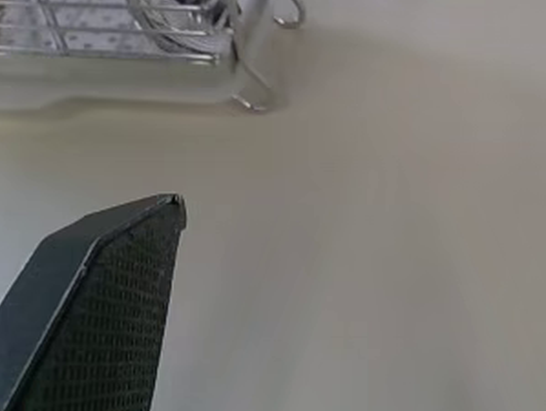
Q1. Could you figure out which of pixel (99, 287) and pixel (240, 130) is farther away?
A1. pixel (240, 130)

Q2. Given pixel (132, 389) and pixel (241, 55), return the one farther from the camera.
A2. pixel (241, 55)

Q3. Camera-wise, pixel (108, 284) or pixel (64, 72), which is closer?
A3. pixel (108, 284)

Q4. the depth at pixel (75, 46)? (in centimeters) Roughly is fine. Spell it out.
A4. twenty-nine centimetres

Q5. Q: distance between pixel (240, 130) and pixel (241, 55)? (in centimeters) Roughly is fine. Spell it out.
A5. three centimetres

